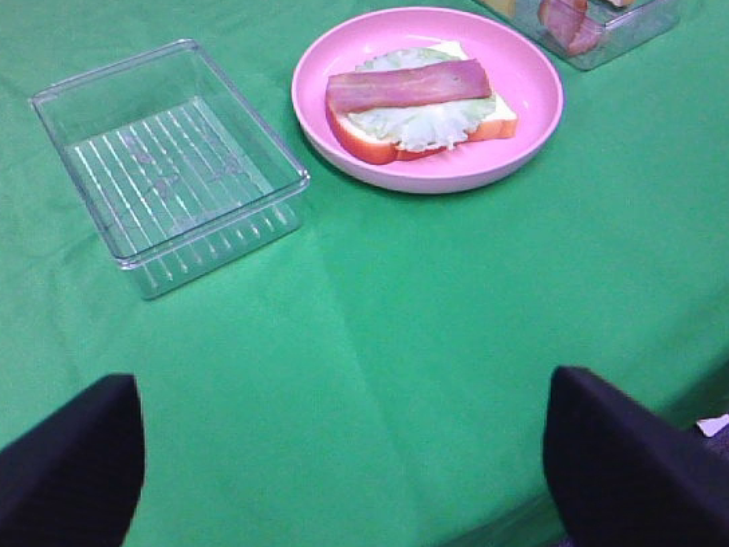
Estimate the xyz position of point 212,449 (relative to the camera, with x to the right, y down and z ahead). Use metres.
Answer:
(-0.084, 0.097, 0.369)

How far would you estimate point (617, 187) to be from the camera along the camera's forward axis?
495 millimetres

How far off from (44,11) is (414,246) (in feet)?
1.480

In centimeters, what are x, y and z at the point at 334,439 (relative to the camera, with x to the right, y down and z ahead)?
(-1.7, 9.2, 37.5)

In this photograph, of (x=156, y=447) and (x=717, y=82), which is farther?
(x=717, y=82)

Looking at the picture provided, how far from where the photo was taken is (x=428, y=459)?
1.213 ft

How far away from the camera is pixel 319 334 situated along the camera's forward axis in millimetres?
414

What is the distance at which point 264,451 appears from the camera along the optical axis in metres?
0.370

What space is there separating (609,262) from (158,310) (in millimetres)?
299

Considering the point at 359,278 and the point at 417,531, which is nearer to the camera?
the point at 417,531

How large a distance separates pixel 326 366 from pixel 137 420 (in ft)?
0.937

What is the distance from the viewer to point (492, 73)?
1.830 ft

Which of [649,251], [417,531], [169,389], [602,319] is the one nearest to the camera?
[417,531]

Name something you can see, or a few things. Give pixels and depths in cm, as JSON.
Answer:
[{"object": "plate", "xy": [525, 126], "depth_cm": 52.0}]

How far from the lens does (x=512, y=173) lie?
0.502m

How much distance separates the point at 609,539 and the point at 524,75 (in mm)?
496

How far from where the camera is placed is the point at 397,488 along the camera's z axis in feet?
1.181

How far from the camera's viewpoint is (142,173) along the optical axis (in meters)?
0.496
